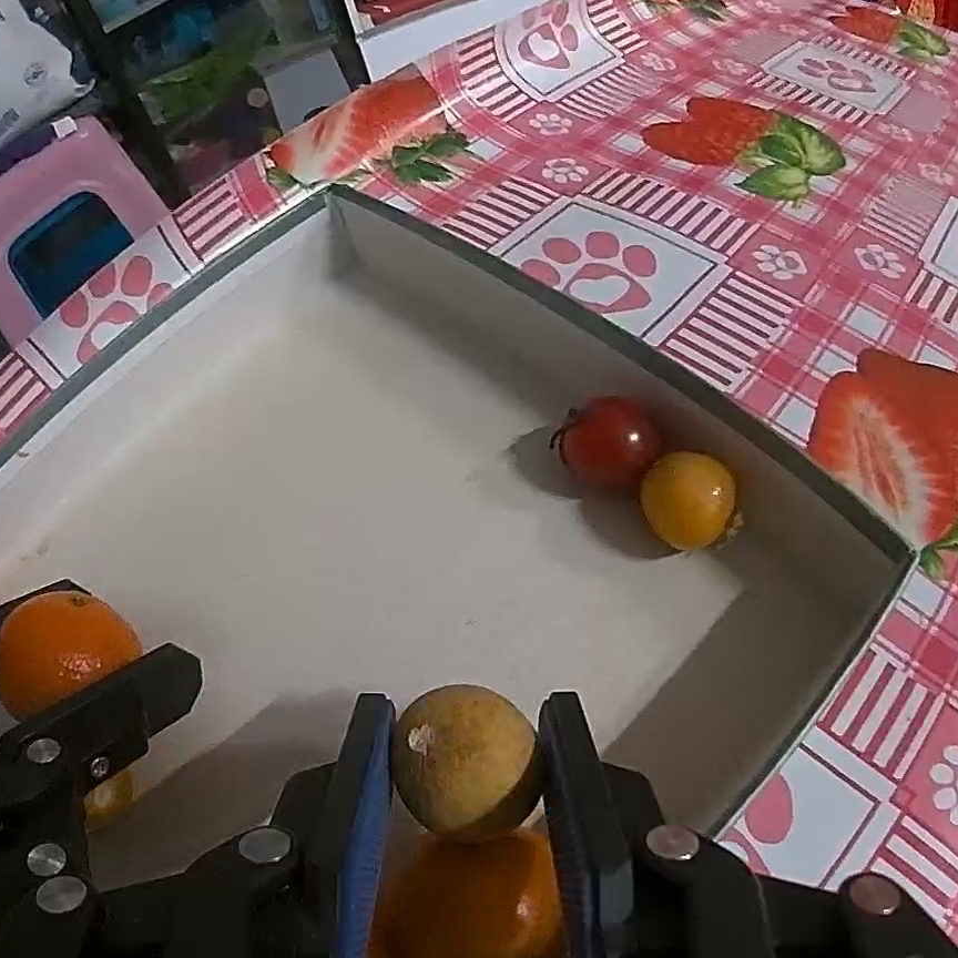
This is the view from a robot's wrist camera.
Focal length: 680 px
Q: When the small tan round fruit at 465,760 is moved over to the red tomato at 605,440, does it end up farther from the camera or closer to it?
A: farther
Q: To reach the red tomato at 605,440, does the white shallow tray at 311,480 need to go left or right, judging by the image?
A: right
Q: Is the white shallow tray at 311,480 closer to the camera or farther from it than the small tan round fruit at 465,760?
A: farther
Q: Toward the white shallow tray at 311,480: must the small tan round fruit at 465,760 shift left or right in the frame?
A: left
Q: To land on the small tan round fruit at 465,760, should the red tomato at 605,440 move up or down on screen?
A: down
